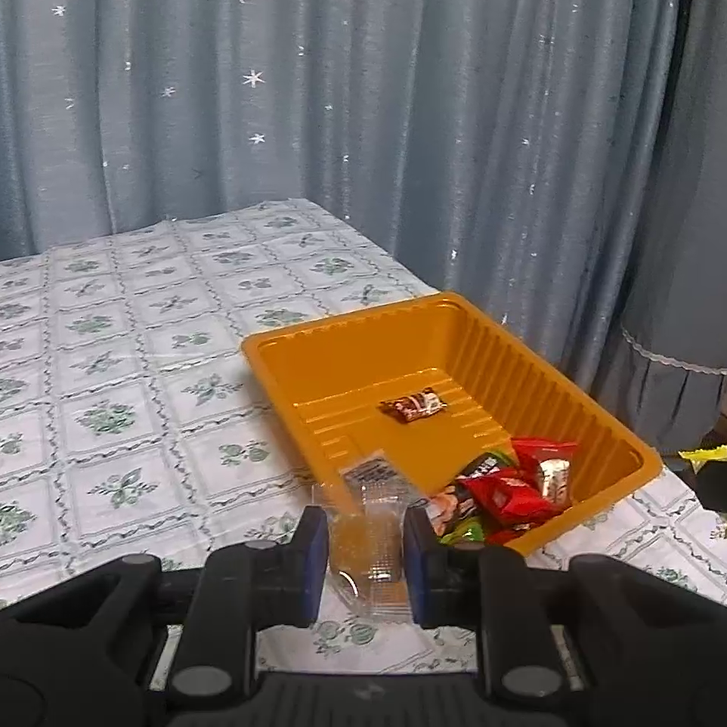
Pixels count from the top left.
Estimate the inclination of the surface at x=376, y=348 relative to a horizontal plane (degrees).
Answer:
73
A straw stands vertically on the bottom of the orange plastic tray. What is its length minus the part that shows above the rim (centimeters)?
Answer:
6.5
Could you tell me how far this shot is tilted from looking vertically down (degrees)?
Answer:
55
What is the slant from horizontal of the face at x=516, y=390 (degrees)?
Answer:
75
